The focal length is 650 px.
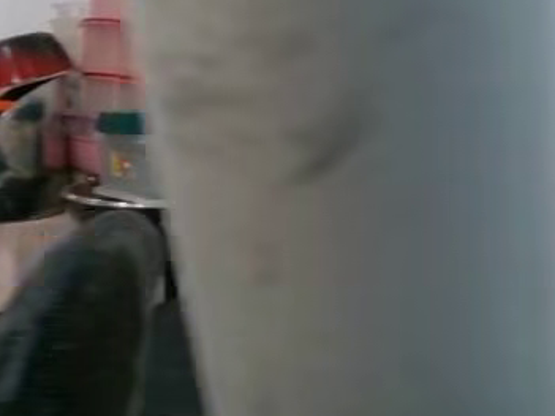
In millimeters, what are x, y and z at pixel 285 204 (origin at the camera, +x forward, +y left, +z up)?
(61, -1, 0)

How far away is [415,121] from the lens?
0.191ft

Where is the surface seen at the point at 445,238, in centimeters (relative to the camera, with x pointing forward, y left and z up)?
(6.0, -1.5, -0.3)

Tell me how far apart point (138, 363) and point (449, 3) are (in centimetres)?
5.9

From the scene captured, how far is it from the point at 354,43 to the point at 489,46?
1.3 cm

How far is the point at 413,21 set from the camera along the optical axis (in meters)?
0.057

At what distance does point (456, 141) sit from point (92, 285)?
47 millimetres

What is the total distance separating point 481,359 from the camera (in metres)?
0.063

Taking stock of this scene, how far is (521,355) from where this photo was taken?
64 millimetres

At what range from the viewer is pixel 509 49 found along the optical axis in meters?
0.060

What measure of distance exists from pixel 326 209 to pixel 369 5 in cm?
1.9

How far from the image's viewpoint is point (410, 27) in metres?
0.057

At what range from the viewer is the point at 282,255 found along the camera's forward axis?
6.3cm

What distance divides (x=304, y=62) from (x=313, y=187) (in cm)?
1.1

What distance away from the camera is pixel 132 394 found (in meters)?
0.082

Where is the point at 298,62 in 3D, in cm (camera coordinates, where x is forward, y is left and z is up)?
(5.7, -0.2, 1.3)

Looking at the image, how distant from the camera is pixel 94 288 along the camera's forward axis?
0.260ft
